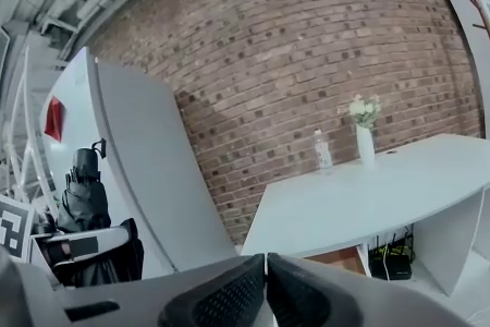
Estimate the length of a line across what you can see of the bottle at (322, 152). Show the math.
Real size ≈ 19.1 cm
Endpoints: (318, 129), (326, 168)
Size in the image = sqrt((326 - 318)^2 + (168 - 129)^2) = 40 px
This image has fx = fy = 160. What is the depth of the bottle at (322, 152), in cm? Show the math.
Distance = focal length * real size / size in the image = 160 * 19.1 / 40 = 76.4 cm
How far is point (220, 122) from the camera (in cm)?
88.2
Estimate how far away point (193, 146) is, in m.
0.929
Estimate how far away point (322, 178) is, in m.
0.769
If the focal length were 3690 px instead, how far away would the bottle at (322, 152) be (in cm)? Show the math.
Distance = focal length * real size / size in the image = 3690 * 19.1 / 40 = 1762.0 cm
